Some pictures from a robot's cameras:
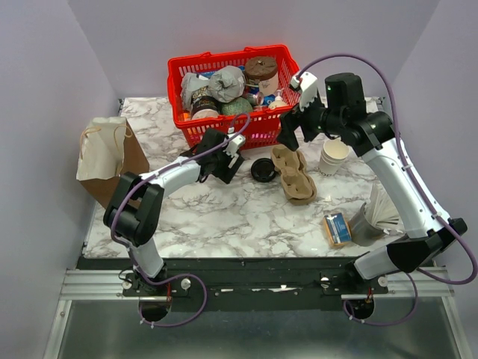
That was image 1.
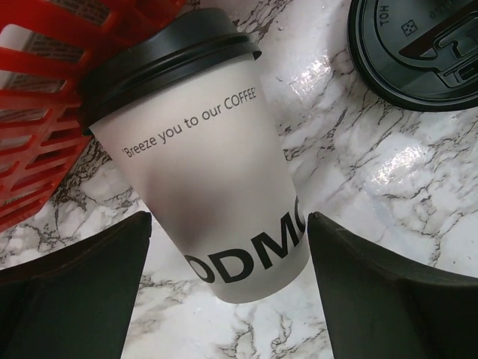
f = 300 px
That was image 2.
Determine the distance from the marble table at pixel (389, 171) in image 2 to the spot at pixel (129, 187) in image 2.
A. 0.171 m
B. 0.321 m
A.
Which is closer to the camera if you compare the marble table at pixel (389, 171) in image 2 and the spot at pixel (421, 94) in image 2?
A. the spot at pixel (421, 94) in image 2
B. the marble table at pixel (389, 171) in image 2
A.
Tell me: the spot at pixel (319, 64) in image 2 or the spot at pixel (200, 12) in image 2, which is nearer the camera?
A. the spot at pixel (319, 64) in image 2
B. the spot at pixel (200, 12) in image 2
B.
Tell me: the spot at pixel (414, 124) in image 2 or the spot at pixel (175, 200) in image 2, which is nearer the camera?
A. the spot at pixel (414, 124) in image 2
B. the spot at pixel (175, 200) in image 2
B.
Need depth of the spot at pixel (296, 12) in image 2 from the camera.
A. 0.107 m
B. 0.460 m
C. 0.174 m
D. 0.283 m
C.
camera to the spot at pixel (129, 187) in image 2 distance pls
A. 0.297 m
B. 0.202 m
B.
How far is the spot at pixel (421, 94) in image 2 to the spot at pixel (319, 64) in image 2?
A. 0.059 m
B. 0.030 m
A.
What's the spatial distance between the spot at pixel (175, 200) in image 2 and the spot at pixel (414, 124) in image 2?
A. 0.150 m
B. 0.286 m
A.
